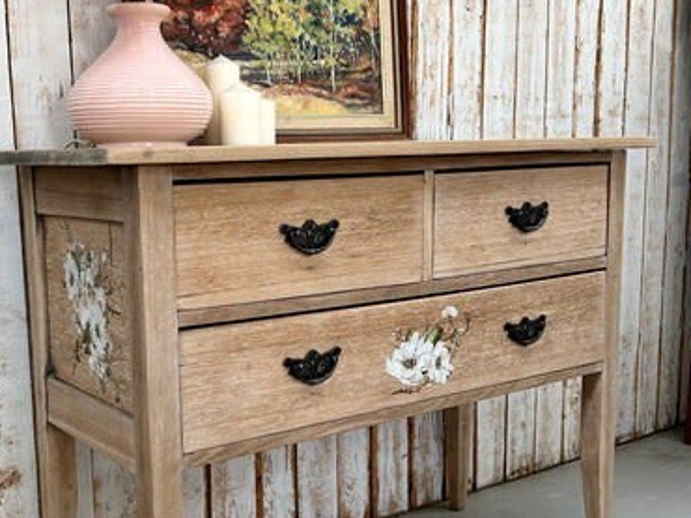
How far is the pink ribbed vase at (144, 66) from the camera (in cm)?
143.6
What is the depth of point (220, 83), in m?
1.60
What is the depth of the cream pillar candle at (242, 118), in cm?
153.0
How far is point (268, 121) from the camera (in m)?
1.62
